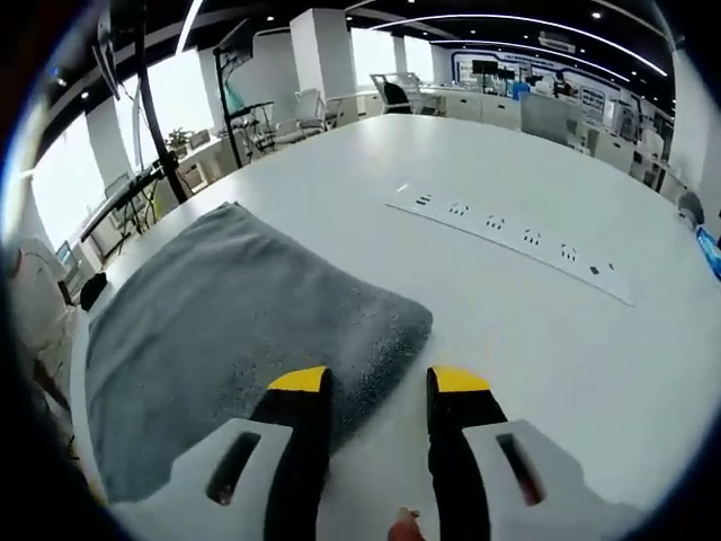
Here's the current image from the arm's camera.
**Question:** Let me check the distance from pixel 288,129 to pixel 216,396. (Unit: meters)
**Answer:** 3.279 meters

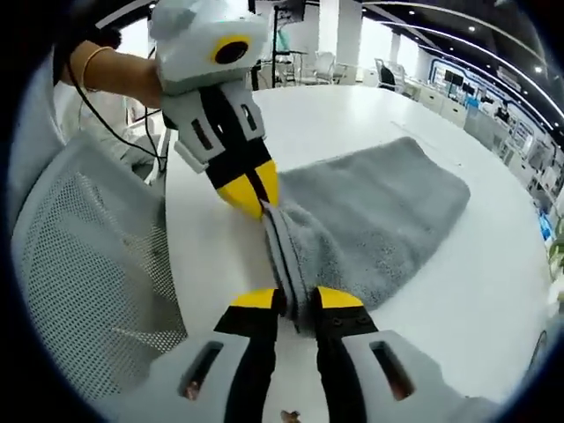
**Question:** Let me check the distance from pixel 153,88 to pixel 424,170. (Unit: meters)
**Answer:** 0.374 meters

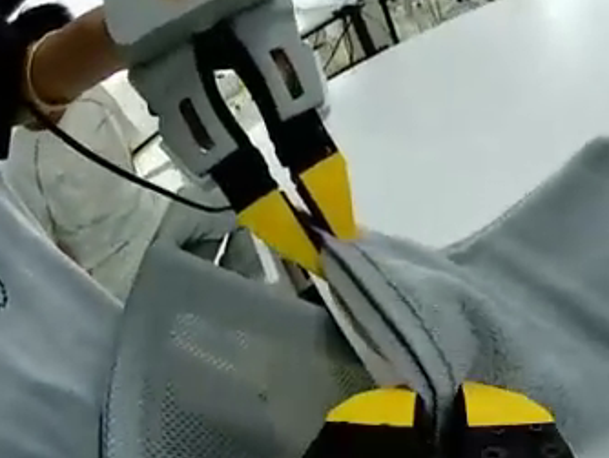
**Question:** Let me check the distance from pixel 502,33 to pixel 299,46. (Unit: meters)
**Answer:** 0.612 meters

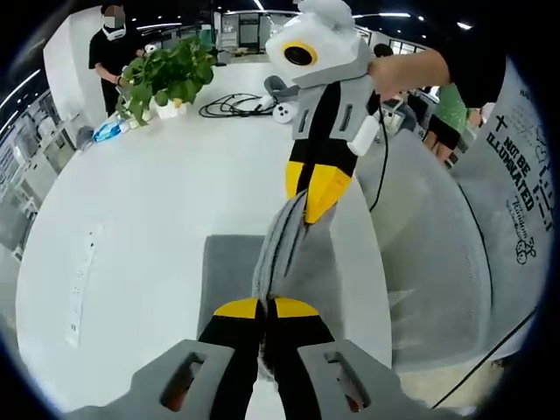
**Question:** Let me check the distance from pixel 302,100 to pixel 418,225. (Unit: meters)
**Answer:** 0.285 meters

